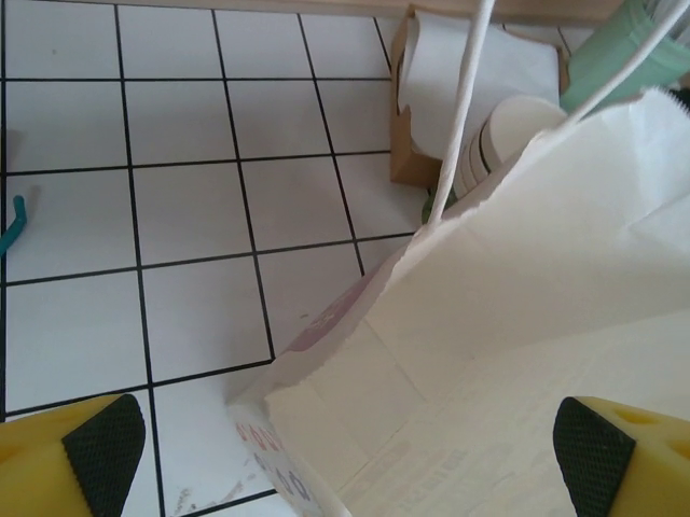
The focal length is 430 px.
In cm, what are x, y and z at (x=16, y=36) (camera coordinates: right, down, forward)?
(-31.6, -21.8, 41.0)

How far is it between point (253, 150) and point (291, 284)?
14.6 centimetres

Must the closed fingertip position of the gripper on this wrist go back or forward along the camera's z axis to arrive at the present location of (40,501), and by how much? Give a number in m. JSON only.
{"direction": "back", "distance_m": 0.028}

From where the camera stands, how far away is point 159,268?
0.37 meters

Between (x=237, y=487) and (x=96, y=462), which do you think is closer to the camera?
(x=96, y=462)

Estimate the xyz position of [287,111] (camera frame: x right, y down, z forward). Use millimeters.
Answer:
(-60, -162, 460)

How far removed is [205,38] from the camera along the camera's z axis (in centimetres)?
46.5

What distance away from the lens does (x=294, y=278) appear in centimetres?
39.9

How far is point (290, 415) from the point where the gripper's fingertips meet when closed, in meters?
0.27

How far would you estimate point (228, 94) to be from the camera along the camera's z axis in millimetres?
450

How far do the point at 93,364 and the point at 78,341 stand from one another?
22 millimetres

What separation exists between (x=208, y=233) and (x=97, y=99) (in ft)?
0.57

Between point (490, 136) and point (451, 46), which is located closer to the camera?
point (490, 136)

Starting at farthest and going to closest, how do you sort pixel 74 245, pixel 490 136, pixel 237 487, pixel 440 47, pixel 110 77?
pixel 440 47
pixel 110 77
pixel 74 245
pixel 237 487
pixel 490 136

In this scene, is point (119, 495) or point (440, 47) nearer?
point (119, 495)

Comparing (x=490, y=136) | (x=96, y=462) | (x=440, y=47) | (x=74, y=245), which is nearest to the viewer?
(x=96, y=462)

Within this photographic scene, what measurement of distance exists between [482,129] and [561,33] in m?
0.45

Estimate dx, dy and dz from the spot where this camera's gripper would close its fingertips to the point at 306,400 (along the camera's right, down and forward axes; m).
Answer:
(-0.031, 0.081, 0.258)

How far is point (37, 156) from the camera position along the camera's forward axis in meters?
0.38

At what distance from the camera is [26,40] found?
0.41m

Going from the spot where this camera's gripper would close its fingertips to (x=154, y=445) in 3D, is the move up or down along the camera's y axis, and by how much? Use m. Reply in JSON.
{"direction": "down", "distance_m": 0.108}

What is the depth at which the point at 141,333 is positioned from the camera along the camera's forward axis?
350mm

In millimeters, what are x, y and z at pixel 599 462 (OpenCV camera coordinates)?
(48, 38, 79)

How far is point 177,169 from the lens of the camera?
0.41 m

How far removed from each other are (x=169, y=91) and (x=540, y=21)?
0.55 meters

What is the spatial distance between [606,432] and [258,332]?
0.32 m

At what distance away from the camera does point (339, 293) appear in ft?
1.33
